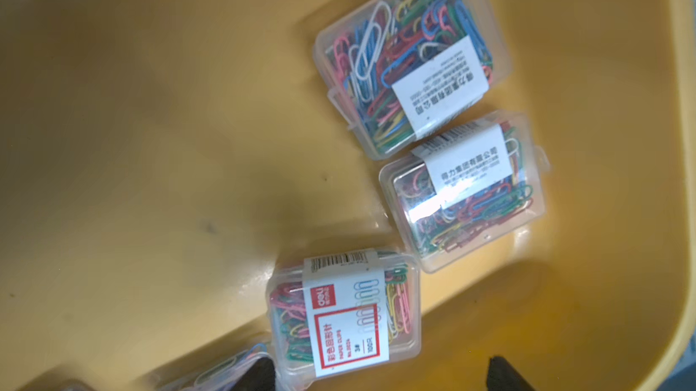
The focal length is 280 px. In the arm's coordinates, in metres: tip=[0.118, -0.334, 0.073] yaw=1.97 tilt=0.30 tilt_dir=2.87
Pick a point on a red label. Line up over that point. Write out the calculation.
Red label: at (343, 311)
Spot straight below the gripper: (366, 309)
Error right in the image ≈ -0.010 m
Error up in the image ≈ 0.000 m
Image right, in the arm's axes = (cos(yaw), sin(yaw)) = (cos(1.97), sin(1.97)) = (-0.389, 0.921)
Image up, in the arm's axes = (-sin(yaw), cos(yaw)) = (-0.921, -0.389)
Move = error right * image right + error up * image up = -0.010 * (-0.389, 0.921) + 0.000 * (-0.921, -0.389) = (0.004, -0.009) m
New position = tip + move = (0.118, -0.334) + (0.004, -0.009) = (0.122, -0.343) m
Length of the move = sqrt(0.004^2 + (-0.009)^2) = 0.010 m
Lined up to begin with (within 0.02 m)? 0.010 < 0.02, so yes
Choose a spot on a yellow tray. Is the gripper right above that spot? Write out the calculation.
Yellow tray: at (155, 124)
Spot straight below the gripper: (366, 309)
Error right in the image ≈ -0.084 m
Error up in the image ≈ 0.076 m
Image right, in the arm's axes = (cos(yaw), sin(yaw)) = (cos(1.97), sin(1.97)) = (-0.389, 0.921)
Image up, in the arm's axes = (-sin(yaw), cos(yaw)) = (-0.921, -0.389)
Move = error right * image right + error up * image up = -0.084 * (-0.389, 0.921) + 0.076 * (-0.921, -0.389) = (-0.037, -0.107) m
New position = tip + move = (0.118, -0.334) + (-0.037, -0.107) = (0.081, -0.441) m
Length of the move = sqrt((-0.037)^2 + (-0.107)^2) = 0.113 m
Lined up (within 0.02 m)? 0.113 >= 0.02, so no
